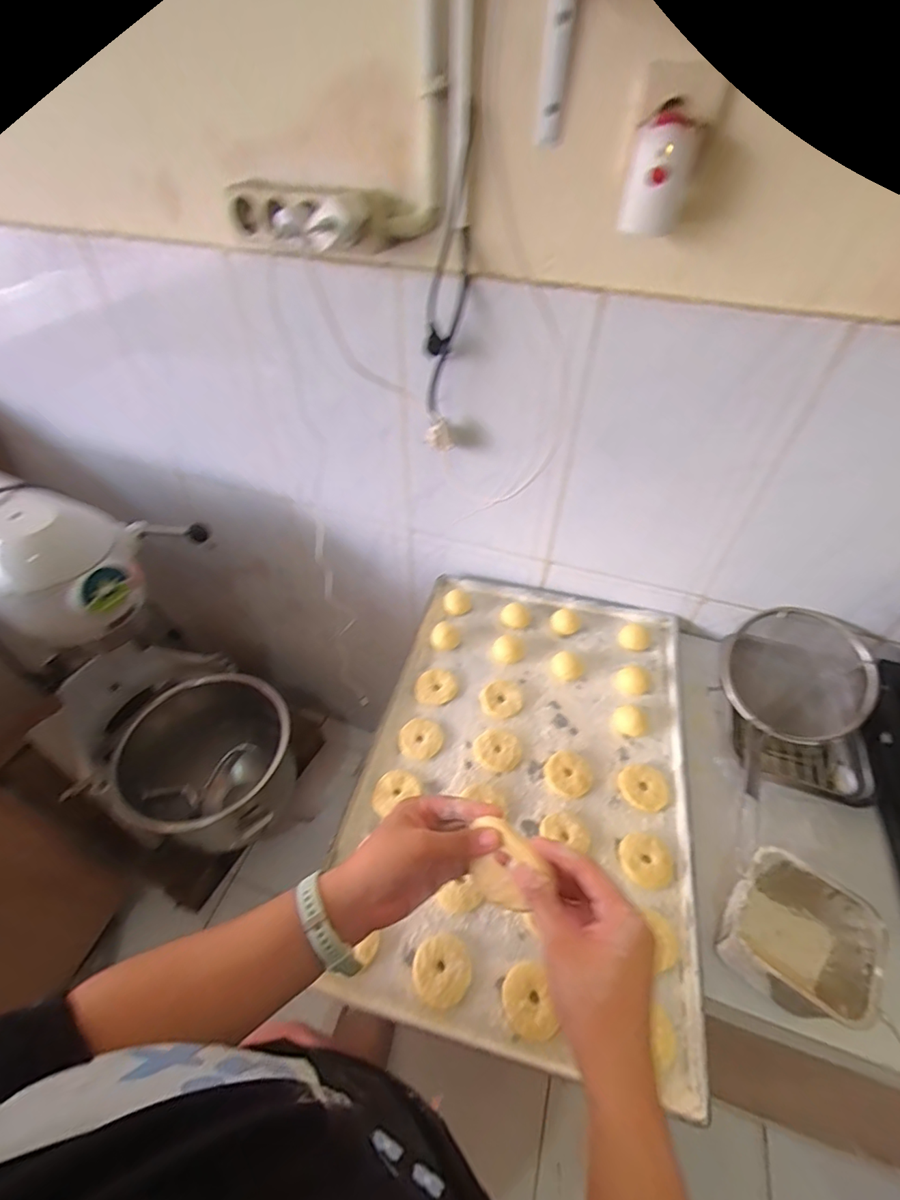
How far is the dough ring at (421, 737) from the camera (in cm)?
68.9
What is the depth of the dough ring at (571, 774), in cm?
65.7
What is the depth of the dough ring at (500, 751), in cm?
67.7
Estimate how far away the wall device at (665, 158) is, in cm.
45.4
